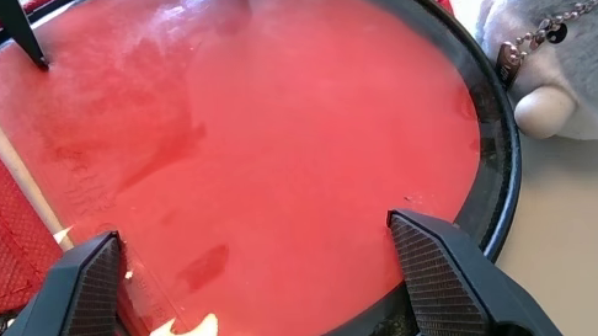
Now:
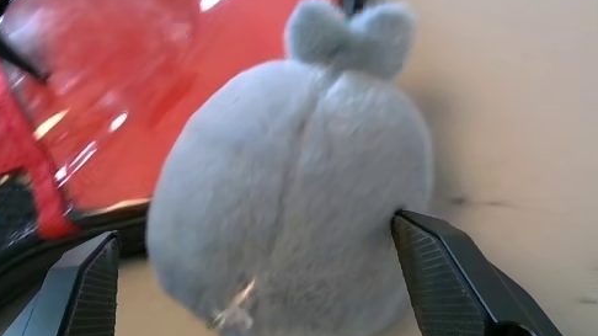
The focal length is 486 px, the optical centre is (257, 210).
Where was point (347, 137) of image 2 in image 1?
out of view
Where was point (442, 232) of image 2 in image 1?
on the gripper
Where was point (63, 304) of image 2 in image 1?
on the gripper
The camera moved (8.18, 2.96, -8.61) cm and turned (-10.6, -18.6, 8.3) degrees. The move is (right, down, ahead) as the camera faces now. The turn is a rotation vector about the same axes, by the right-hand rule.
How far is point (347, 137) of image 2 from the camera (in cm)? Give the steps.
Same point in image 1: out of view, so can't triangulate
Depth by eye ≈ 12.6 cm
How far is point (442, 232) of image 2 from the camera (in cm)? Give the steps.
Same point in image 1: it moves with the camera, so can't triangulate
Depth by eye ≈ 10.8 cm
